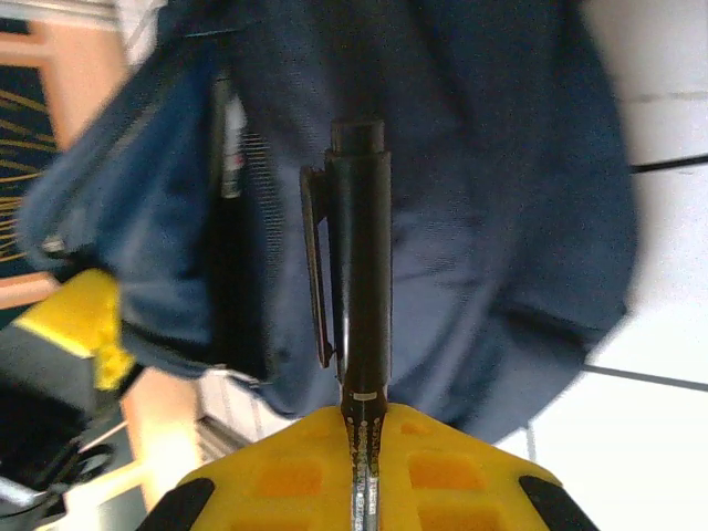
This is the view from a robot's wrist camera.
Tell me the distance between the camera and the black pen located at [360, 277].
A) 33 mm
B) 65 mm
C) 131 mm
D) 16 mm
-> B) 65 mm
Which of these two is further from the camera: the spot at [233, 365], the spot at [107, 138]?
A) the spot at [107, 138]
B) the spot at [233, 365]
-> B) the spot at [233, 365]
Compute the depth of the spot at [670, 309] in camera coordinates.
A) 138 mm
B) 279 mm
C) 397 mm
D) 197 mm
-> D) 197 mm
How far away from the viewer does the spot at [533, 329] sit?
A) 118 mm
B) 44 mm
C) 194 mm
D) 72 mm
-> C) 194 mm
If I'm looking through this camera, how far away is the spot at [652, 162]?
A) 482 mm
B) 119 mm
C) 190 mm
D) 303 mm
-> C) 190 mm
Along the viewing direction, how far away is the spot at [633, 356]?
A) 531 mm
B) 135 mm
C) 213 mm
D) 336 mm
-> C) 213 mm
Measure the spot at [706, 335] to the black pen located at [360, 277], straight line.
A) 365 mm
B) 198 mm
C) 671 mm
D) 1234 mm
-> B) 198 mm
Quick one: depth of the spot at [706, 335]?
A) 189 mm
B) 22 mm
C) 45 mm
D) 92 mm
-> A) 189 mm
